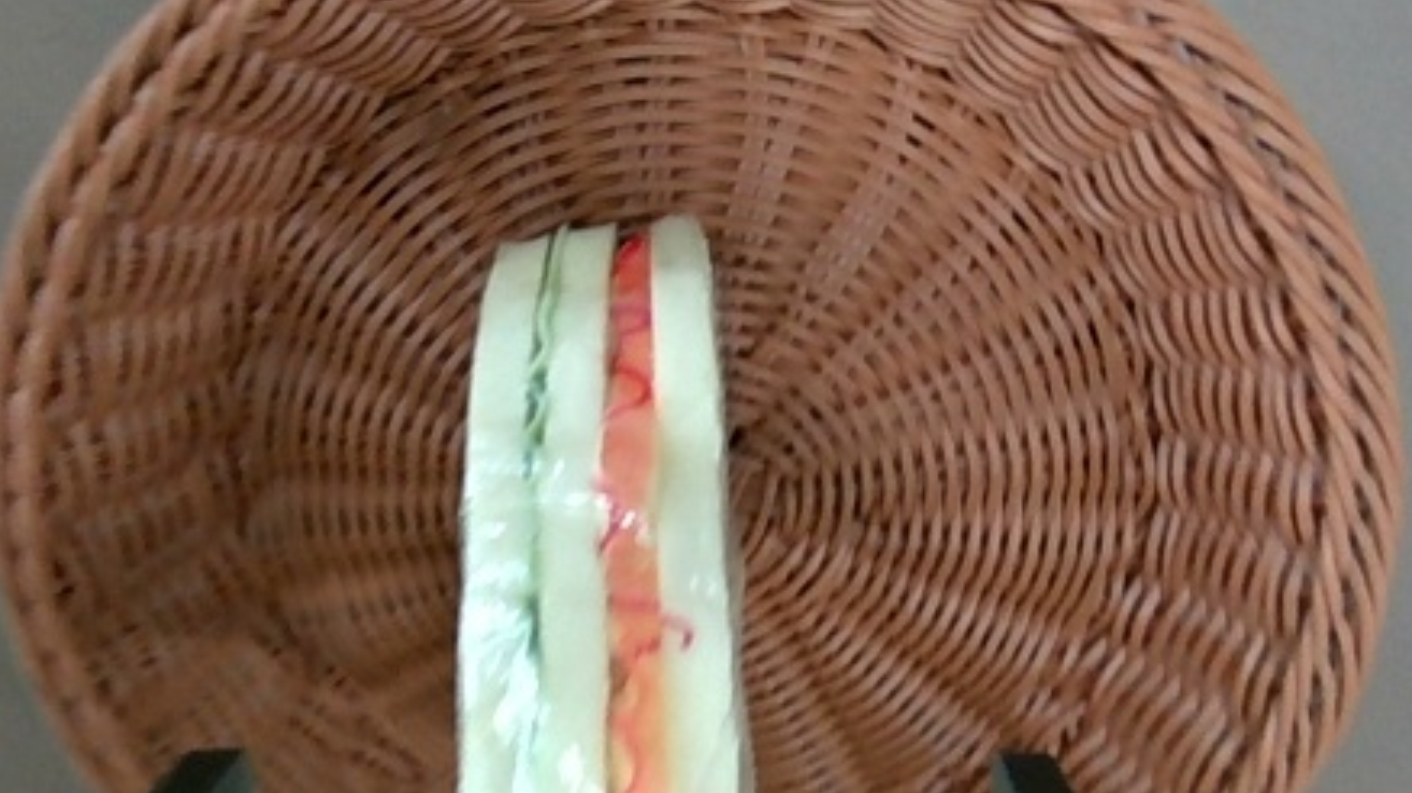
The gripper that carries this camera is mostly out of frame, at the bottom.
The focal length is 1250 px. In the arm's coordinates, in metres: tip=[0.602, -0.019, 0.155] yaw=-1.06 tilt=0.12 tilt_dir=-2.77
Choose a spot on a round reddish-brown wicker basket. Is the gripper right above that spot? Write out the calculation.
Round reddish-brown wicker basket: at (1071, 465)
Going straight down, the gripper lands at: (661, 553)
Gap right in the image ≈ 0.092 m
Gap up in the image ≈ -0.009 m, ignoring height (the point only appears above the landing spot because of the viewpoint)
Image right, in the arm's axes = (cos(yaw), sin(yaw)) = (cos(-1.06), sin(-1.06)) = (0.489, -0.872)
Image up, in the arm's axes = (-sin(yaw), cos(yaw)) = (0.872, 0.489)
Move = gap right · image right + gap up · image up = 0.092 · (0.489, -0.872) + (-0.009) · (0.872, 0.489) = (0.037, -0.085) m
New position = tip + move = (0.602, -0.019) + (0.037, -0.085) = (0.639, -0.104) m
Length of the move = √(0.037² + (-0.085)²) = 0.093 m
Lined up (within 0.02 m)? 0.093 ≥ 0.02, so no
